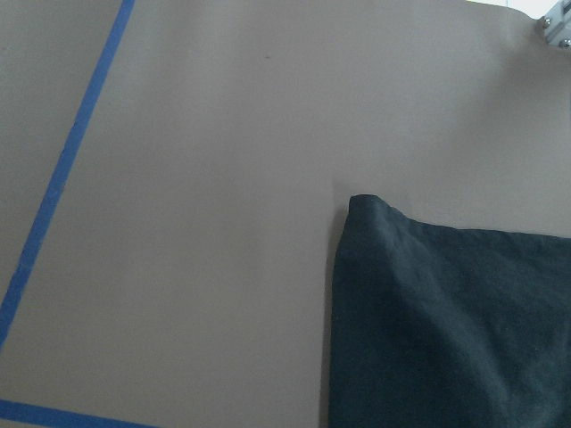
The spot at pixel (25, 207) lies at roughly 274 mm from the camera.
Along the optical axis, the spot at pixel (480, 54) is offset behind the spot at pixel (387, 258) by 92 mm.
The actual distance between the spot at pixel (97, 135) and the spot at pixel (494, 358) is close to 315 mm.
The Euclidean distance from the spot at pixel (480, 54) to the spot at pixel (387, 258) measures 223 mm.
In the real scene, the spot at pixel (366, 240) and the spot at pixel (25, 207) are separated by 228 mm, point to point.
The distance between the camera and the spot at pixel (164, 326) comes out to 263 mm.
The spot at pixel (97, 135) sits 296 mm from the camera.
